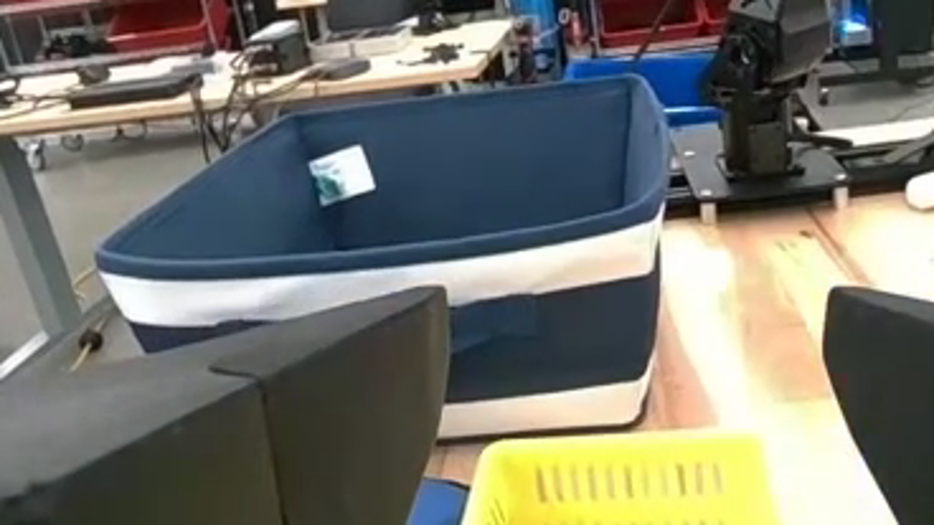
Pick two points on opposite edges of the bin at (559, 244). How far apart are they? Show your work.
True size ≈ 25.4 cm
Opposite edges: (110, 293), (656, 248)
Size in pixels = √((656 - 110)² + (293 - 248)²) = 548 px
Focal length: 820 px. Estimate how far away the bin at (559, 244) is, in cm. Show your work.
Distance from the camera = focal length × true size / size in pixels = 820 × 25.4 / 548 = 38.0 cm
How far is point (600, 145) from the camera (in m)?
0.630
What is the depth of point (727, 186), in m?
0.688
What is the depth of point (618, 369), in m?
0.409
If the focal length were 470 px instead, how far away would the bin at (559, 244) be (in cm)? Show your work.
Distance from the camera = focal length × true size / size in pixels = 470 × 25.4 / 548 = 21.8 cm
